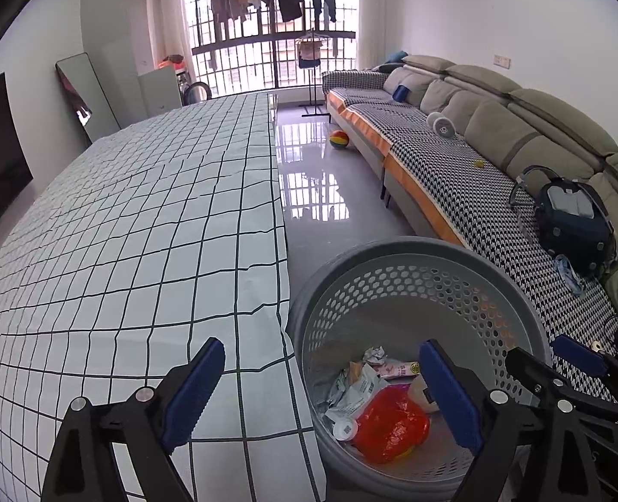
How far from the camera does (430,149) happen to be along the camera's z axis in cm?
108.2

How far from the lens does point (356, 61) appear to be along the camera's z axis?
2.969 meters

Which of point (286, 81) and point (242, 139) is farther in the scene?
point (286, 81)

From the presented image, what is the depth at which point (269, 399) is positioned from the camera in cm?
14.1

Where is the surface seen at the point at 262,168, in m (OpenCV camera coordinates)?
(-0.067, -0.119, 0.363)

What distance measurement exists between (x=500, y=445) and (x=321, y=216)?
58.05 inches

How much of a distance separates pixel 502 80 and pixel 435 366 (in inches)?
74.86

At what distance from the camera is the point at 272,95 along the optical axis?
0.769 metres

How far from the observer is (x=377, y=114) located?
1.516 meters

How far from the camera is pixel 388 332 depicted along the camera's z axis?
14.62 inches

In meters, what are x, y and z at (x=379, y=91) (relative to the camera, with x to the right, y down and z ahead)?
(0.671, -1.591, 2.200)

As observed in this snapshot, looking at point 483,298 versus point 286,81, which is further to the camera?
point 286,81

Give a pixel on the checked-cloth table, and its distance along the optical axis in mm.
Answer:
[129, 239], 273 mm

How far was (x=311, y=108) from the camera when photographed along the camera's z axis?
127.68 inches

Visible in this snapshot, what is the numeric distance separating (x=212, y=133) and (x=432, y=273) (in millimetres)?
518

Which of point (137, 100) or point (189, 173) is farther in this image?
point (137, 100)

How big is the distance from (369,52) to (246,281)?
3849mm

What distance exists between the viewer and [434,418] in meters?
0.320
